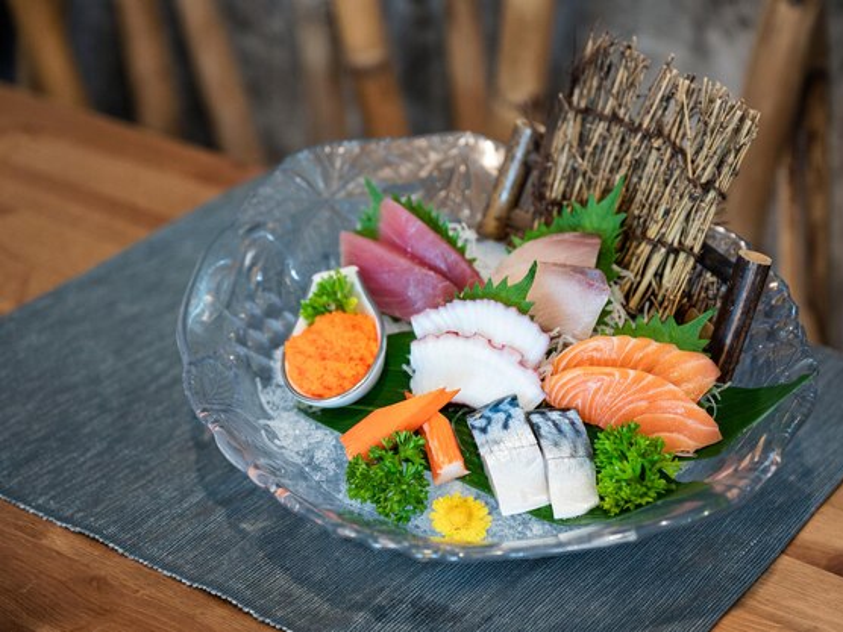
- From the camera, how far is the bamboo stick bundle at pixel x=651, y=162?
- About 0.806 m
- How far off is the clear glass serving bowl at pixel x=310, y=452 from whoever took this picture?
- About 0.747 m
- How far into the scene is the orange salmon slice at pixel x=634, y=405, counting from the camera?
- About 0.731 m
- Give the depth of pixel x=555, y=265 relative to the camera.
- About 0.789 m
